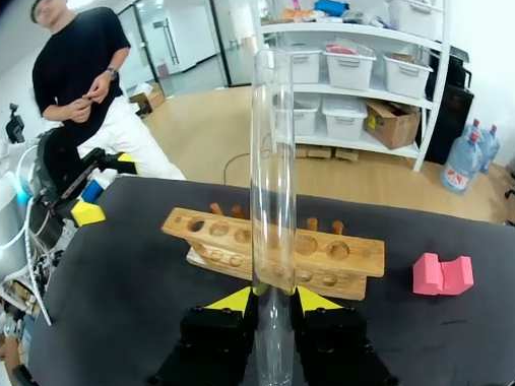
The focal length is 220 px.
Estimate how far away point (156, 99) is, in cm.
302.7
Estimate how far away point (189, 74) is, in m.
3.405
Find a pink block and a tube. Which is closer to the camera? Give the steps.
Pink block: at (428, 271), depth ≈ 20.6 cm
Tube: at (271, 124), depth ≈ 10.4 cm
Compare the depths: 10.4 < 20.6
Answer: tube
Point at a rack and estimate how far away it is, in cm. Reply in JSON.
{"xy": [428, 126], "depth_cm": 113.0}
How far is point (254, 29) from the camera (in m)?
0.937
